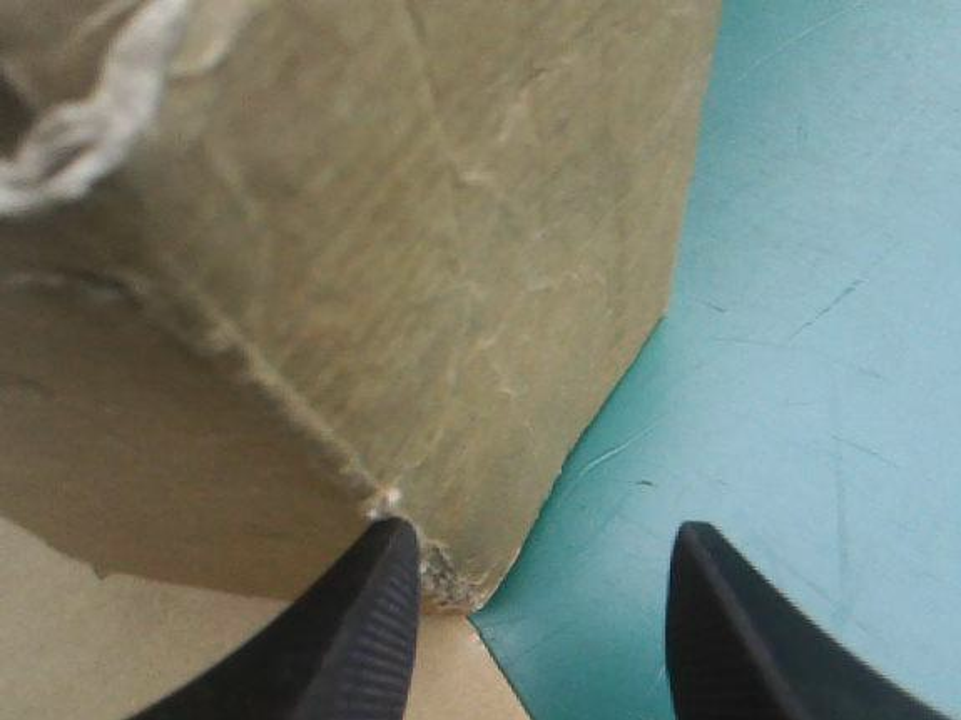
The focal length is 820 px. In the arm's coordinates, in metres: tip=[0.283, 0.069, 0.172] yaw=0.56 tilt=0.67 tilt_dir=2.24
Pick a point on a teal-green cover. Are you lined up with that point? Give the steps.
Teal-green cover: at (869, 301)
Spot straight below the gripper: (567, 596)
Error right in the picture ≈ 0.084 m
Error up in the picture ≈ 0.081 m
Picture right, in the arm's axes = (cos(yaw), sin(yaw)) = (cos(0.56), sin(0.56)) = (0.847, 0.531)
Picture up, in the arm's axes = (-sin(yaw), cos(yaw)) = (-0.531, 0.847)
Move = error right × picture right + error up × picture up = 0.084 × (0.847, 0.531) + 0.081 × (-0.531, 0.847) = (0.028, 0.113) m
Goal = tip + move = (0.283, 0.069) + (0.028, 0.113) = (0.311, 0.182) m
Length of the move = √(0.028² + 0.113²) = 0.116 m
Lined up (within 0.02 m)? 0.116 ≥ 0.02, so no
